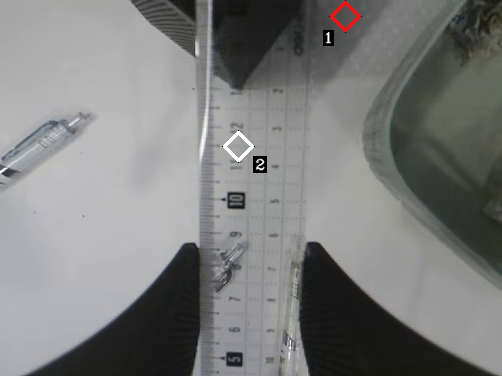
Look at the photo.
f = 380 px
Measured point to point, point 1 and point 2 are 6.4 inches apart.
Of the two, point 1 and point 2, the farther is point 1.
